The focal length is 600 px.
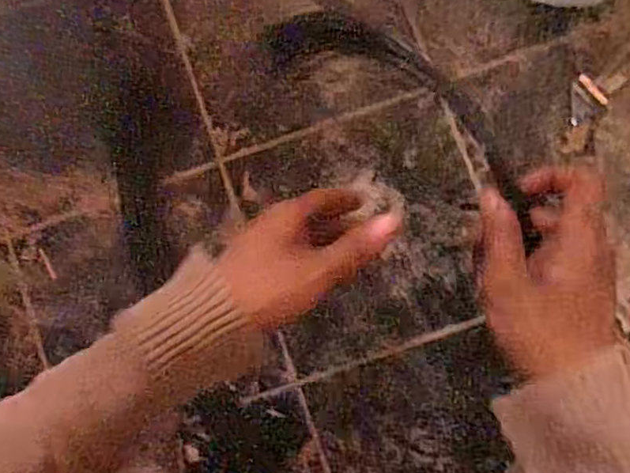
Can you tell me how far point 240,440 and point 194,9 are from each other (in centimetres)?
37.4

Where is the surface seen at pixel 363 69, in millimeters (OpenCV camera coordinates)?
(42, -147, 523)

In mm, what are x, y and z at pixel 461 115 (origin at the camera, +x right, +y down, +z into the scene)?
(125, -105, 525)

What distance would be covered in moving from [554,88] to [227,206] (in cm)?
29.6

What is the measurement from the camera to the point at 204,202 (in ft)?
1.692

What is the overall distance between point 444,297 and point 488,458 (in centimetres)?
13.0

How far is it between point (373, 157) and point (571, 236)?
0.199m

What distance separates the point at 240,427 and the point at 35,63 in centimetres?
36.9

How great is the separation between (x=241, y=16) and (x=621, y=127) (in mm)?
337

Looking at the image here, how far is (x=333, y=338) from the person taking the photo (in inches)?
20.32

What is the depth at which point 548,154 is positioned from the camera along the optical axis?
51.9cm

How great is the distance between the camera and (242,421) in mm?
506

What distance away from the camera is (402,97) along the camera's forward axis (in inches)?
20.63

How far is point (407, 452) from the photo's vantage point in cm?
51.5

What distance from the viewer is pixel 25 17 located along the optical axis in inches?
20.41

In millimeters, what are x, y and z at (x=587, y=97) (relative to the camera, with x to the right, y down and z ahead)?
(229, -118, 522)

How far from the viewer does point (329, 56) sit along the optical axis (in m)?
0.522

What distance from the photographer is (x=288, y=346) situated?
1.678 feet
